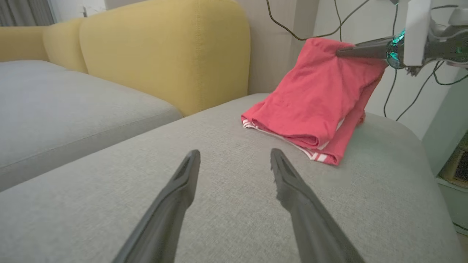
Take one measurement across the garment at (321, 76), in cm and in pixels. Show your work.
Real size: about 19.2 cm
Edge pixels: (290, 142), (339, 41)
Size in the image = sqrt((339 - 290)^2 + (142 - 41)^2) = 112 px
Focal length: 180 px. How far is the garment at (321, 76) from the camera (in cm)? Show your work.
Depth = focal length * real size / size in the image = 180 * 19.2 / 112 = 30.9 cm
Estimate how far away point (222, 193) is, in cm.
19.3
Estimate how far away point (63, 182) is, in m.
0.208
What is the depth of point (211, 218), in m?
0.166
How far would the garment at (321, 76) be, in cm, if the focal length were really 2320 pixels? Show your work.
Depth = focal length * real size / size in the image = 2320 * 19.2 / 112 = 397.7 cm
